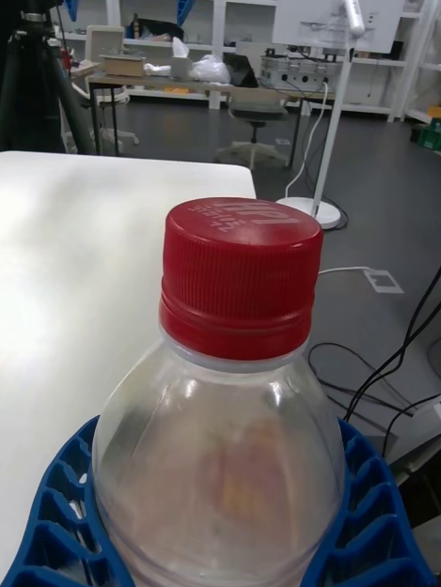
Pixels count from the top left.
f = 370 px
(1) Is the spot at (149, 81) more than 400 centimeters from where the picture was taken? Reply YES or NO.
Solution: NO
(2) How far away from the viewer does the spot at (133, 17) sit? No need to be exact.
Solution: 474 centimeters, roughly.
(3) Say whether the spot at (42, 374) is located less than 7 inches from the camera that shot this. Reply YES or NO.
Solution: NO
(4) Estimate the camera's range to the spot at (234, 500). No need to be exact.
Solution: Its depth is about 10 centimeters.
